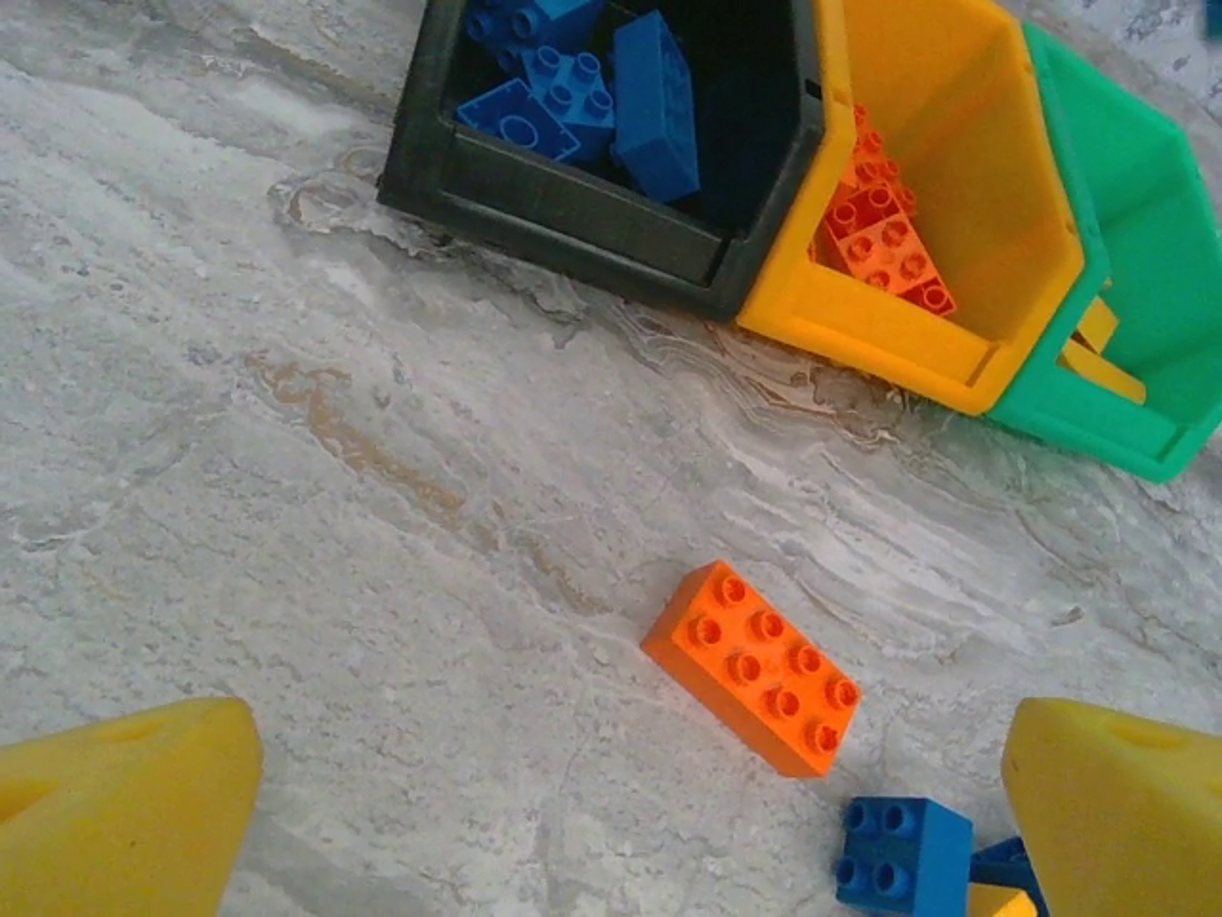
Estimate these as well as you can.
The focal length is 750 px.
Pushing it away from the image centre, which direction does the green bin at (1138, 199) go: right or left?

Right.

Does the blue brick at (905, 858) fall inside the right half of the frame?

Yes.

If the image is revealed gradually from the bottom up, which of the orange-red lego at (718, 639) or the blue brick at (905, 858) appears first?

The blue brick.

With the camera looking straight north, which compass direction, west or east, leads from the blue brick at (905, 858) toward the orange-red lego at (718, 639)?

West.

